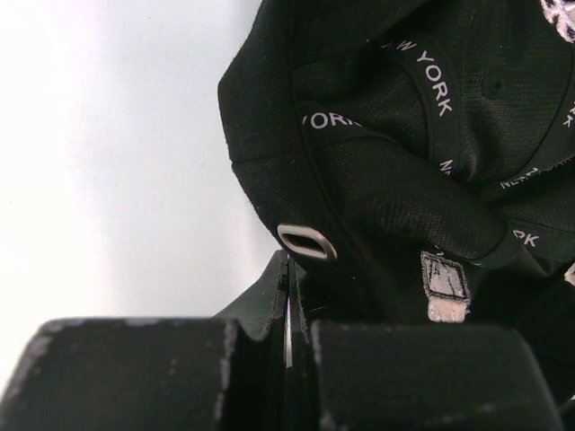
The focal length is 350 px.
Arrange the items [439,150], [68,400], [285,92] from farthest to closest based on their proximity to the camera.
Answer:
[439,150] > [285,92] > [68,400]

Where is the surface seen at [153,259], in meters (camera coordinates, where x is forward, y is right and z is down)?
(0.229, -0.090, 0.027)

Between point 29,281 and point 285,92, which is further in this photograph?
point 29,281

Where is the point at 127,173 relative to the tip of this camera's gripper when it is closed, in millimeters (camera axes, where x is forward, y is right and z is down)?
(70, -102, -45)

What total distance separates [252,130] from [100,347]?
0.249 feet

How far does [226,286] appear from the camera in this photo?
233 mm

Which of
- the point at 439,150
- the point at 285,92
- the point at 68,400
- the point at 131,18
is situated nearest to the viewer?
the point at 68,400

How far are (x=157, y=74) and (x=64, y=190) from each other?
0.09 m

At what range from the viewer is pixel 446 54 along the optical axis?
11.3 centimetres

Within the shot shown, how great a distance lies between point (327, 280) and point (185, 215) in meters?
0.15

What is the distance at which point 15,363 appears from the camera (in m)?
0.24

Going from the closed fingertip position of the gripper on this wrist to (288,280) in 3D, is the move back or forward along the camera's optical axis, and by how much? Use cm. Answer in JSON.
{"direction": "back", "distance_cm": 4.0}

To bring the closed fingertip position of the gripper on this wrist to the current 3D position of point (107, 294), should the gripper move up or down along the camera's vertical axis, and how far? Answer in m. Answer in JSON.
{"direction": "down", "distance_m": 0.034}

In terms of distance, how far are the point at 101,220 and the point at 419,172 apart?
0.648 ft

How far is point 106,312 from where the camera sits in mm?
233

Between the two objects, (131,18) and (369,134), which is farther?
(131,18)

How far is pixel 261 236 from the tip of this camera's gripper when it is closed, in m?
0.08

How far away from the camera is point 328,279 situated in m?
0.10

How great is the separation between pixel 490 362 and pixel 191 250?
21.4cm

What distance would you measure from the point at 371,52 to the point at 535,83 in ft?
0.20

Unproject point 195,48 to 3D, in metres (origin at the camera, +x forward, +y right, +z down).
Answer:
(0.210, -0.058, -0.102)

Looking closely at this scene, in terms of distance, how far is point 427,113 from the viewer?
0.11m

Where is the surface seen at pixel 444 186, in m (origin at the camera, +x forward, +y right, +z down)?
(0.115, 0.050, -0.010)

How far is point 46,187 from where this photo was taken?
0.718 ft

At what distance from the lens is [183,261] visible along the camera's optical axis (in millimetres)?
230

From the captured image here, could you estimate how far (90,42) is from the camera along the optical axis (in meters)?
0.21
